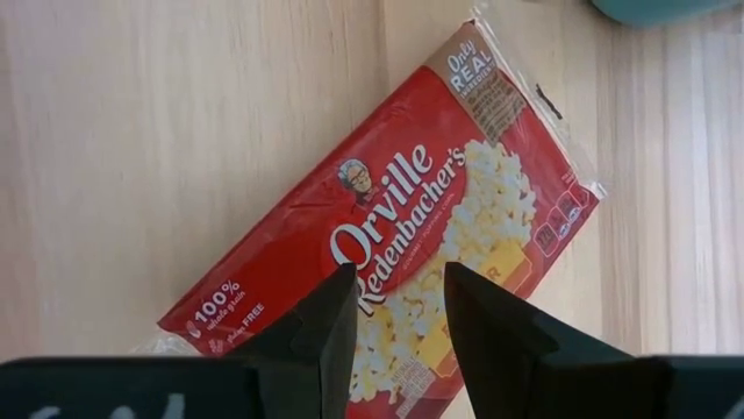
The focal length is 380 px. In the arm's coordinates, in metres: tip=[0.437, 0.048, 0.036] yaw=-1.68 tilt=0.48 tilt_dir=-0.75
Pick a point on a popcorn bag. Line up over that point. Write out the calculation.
Popcorn bag: pixel (401, 227)
Where the gripper would land: (379, 264)
Offset right in the image ≈ 0.008 m
Offset up in the image ≈ 0.014 m
Image right, in the arm's axes = (cos(yaw), sin(yaw)) = (cos(-1.68), sin(-1.68)) = (-0.109, -0.994)
Image up, in the arm's axes = (-sin(yaw), cos(yaw)) = (0.994, -0.109)
Move = offset right * image right + offset up * image up = 0.008 * (-0.109, -0.994) + 0.014 * (0.994, -0.109) = (0.013, -0.009) m
Target = tip + move = (0.437, 0.048) + (0.013, -0.009) = (0.450, 0.039) m
Distance to move = sqrt(0.013^2 + (-0.009)^2) = 0.016 m
Lined up before moving (within 0.02 m)? 0.016 < 0.02, so yes
